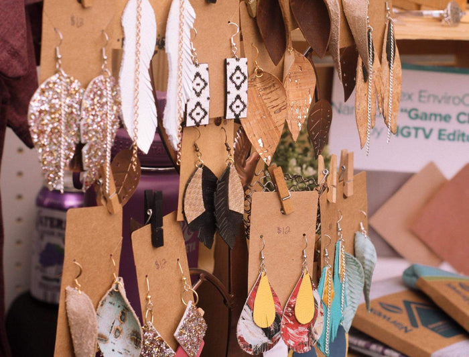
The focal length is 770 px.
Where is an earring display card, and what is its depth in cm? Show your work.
Pixel: (93, 260)
Endpoints: (62, 355), (102, 206)
Size in the image = sqrt((102 - 62)^2 + (355 - 206)^2) = 154 px
Real size: about 9.3 cm
Depth = focal length * real size / size in the image = 770 * 9.3 / 154 = 46.5 cm
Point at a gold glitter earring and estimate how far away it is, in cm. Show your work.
Pixel: (55, 121)
Endpoints: (51, 189), (59, 32)
Size in the image = sqrt((59 - 51)^2 + (189 - 32)^2) = 157 px
Real size: about 8.6 cm
Depth = focal length * real size / size in the image = 770 * 8.6 / 157 = 42.2 cm
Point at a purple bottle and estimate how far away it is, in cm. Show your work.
Pixel: (51, 239)
Endpoints: (41, 300), (65, 172)
Size in the image = sqrt((65 - 41)^2 + (300 - 172)^2) = 130 px
Real size: about 14.2 cm
Depth = focal length * real size / size in the image = 770 * 14.2 / 130 = 84.1 cm
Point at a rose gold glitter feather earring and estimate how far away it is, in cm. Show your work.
Pixel: (100, 122)
Endpoints: (88, 188), (106, 33)
Size in the image = sqrt((106 - 88)^2 + (188 - 33)^2) = 156 px
Real size: about 8.7 cm
Depth = focal length * real size / size in the image = 770 * 8.7 / 156 = 42.9 cm
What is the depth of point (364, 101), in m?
0.558
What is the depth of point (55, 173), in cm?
42.2
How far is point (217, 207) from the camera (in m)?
0.501
